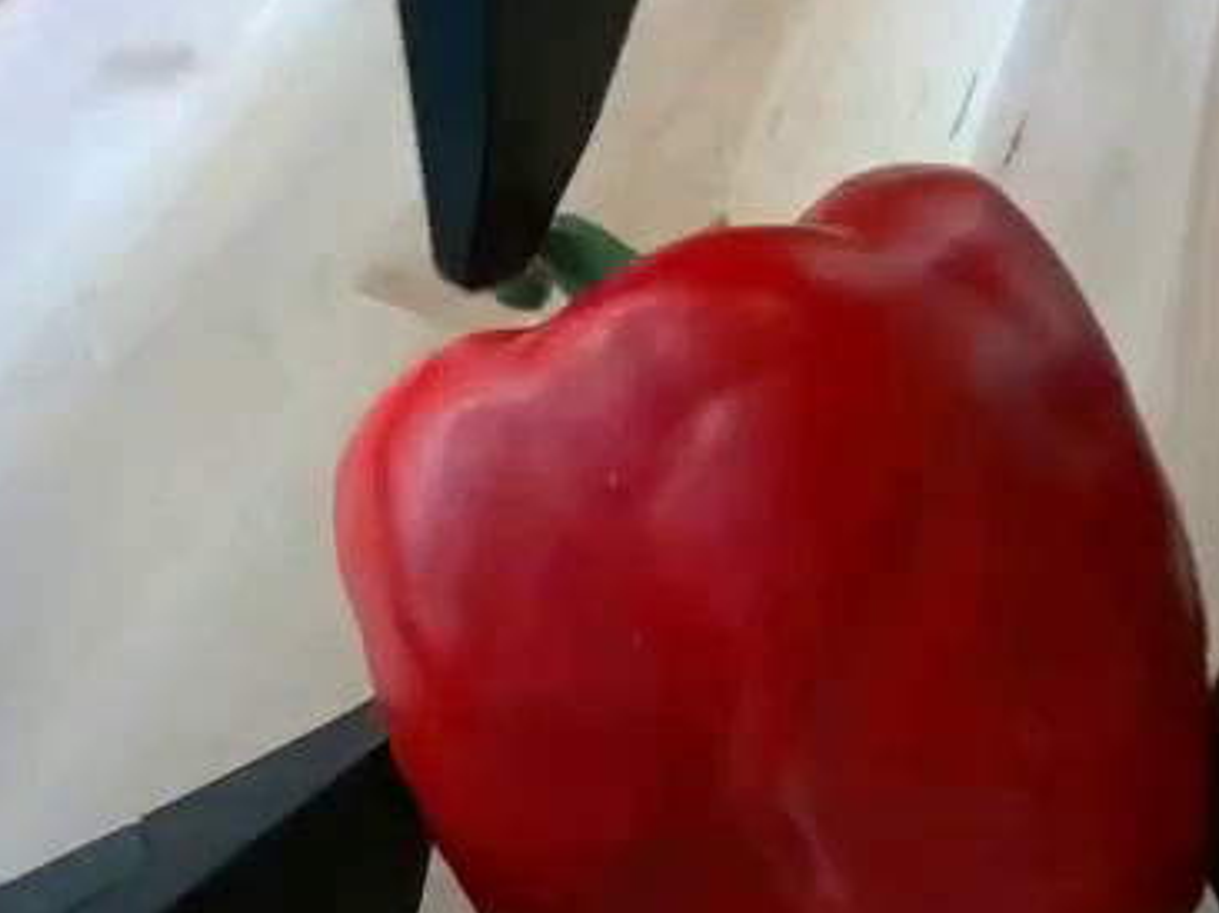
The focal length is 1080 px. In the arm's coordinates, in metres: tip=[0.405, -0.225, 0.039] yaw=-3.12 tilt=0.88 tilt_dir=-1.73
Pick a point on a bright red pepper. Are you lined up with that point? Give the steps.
Bright red pepper: pixel (797, 614)
Spot straight below the gripper: (818, 732)
Gap right in the picture ≈ -0.013 m
Gap up in the picture ≈ -0.006 m (measured in the arm's xy plane; from this camera angle, the point appears above the landing spot)
Picture right, in the arm's axes = (cos(yaw), sin(yaw)) = (cos(-3.12), sin(-3.12)) = (-1.000, -0.022)
Picture up, in the arm's axes = (-sin(yaw), cos(yaw)) = (0.022, -1.000)
Move = gap right * picture right + gap up * picture up = -0.013 * (-1.000, -0.022) + (-0.006) * (0.022, -1.000) = (0.013, 0.006) m
Target = tip + move = (0.405, -0.225) + (0.013, 0.006) = (0.418, -0.219) m
Distance to move = sqrt(0.013^2 + 0.006^2) = 0.014 m
Lined up (within 0.02 m)? 0.014 < 0.02, so yes
